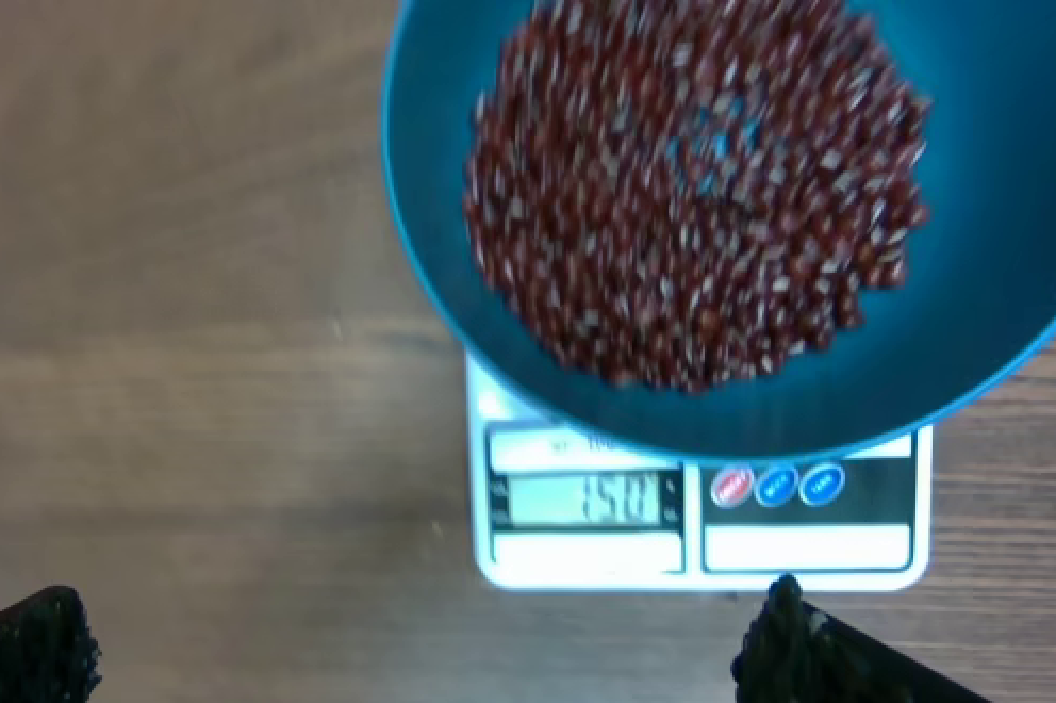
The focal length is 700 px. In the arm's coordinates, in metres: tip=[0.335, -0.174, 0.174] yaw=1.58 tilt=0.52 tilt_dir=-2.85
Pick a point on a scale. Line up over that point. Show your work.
Scale: pixel (605, 518)
Where the gripper would land: (495, 496)
Gap right in the image: about 0.039 m
Gap up in the image: about -0.006 m
Image right, in the arm's axes = (cos(yaw), sin(yaw)) = (cos(1.58), sin(1.58)) = (-0.009, 1.000)
Image up, in the arm's axes = (-sin(yaw), cos(yaw)) = (-1.000, -0.009)
Move = gap right * image right + gap up * image up = 0.039 * (-0.009, 1.000) + (-0.006) * (-1.000, -0.009) = (0.006, 0.039) m
Target = tip + move = (0.335, -0.174) + (0.006, 0.039) = (0.341, -0.135) m
Length of the move = sqrt(0.006^2 + 0.039^2) = 0.039 m
Lined up before moving (within 0.02 m)? 0.039 >= 0.02, so no
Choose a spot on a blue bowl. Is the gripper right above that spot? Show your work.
Blue bowl: pixel (1008, 60)
Where the gripper would land: (495, 496)
Gap right in the image: about 0.133 m
Gap up in the image: about 0.122 m
Image right, in the arm's axes = (cos(yaw), sin(yaw)) = (cos(1.58), sin(1.58)) = (-0.009, 1.000)
Image up, in the arm's axes = (-sin(yaw), cos(yaw)) = (-1.000, -0.009)
Move = gap right * image right + gap up * image up = 0.133 * (-0.009, 1.000) + 0.122 * (-1.000, -0.009) = (-0.123, 0.132) m
Target = tip + move = (0.335, -0.174) + (-0.123, 0.132) = (0.212, -0.042) m
Length of the move = sqrt((-0.123)^2 + 0.132^2) = 0.180 m
Lined up (within 0.02 m)? 0.180 >= 0.02, so no
